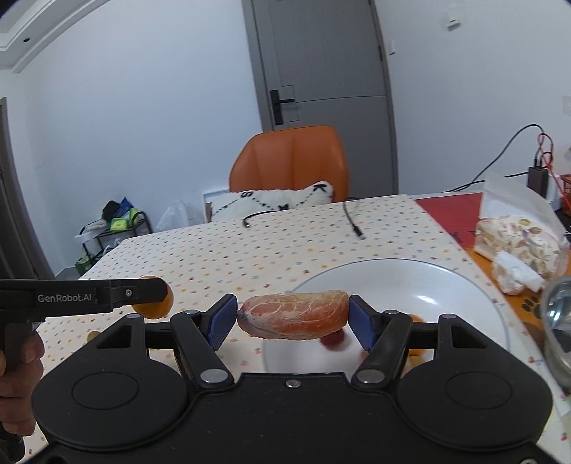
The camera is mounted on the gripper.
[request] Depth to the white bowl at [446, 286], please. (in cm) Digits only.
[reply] 23.3
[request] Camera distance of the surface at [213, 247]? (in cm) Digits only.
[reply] 47.4
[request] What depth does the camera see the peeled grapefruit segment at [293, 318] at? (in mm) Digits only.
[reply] 127
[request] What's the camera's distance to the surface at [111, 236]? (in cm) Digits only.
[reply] 167.3
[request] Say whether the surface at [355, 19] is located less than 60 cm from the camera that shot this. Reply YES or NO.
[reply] NO
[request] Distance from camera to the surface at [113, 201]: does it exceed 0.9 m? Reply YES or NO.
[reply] YES
